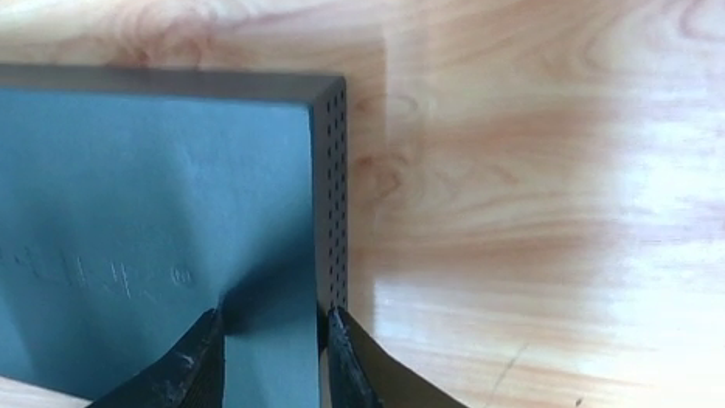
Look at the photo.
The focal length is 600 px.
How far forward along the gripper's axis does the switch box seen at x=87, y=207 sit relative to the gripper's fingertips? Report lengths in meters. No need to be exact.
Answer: 0.02 m
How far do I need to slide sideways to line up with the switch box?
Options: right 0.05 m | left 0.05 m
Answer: left 0.05 m
